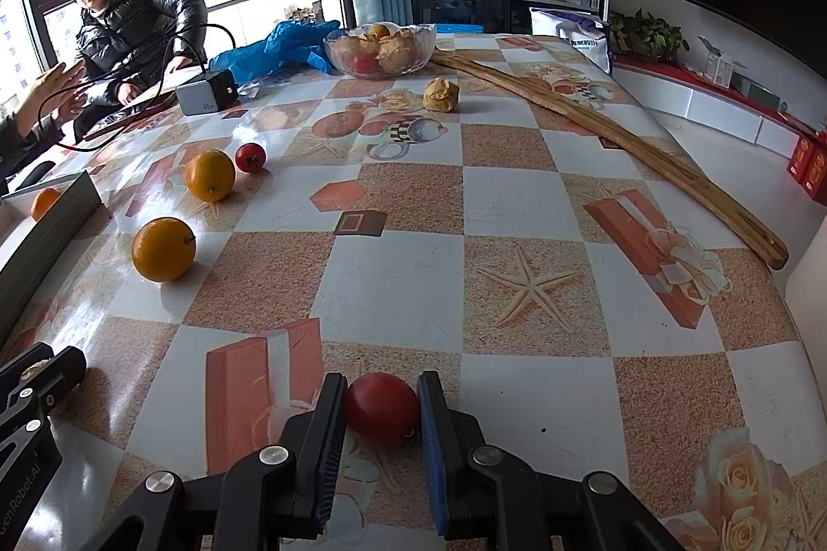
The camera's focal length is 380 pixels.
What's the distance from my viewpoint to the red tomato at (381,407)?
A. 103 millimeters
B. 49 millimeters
A.
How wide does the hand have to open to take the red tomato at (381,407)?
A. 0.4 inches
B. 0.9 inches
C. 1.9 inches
B.
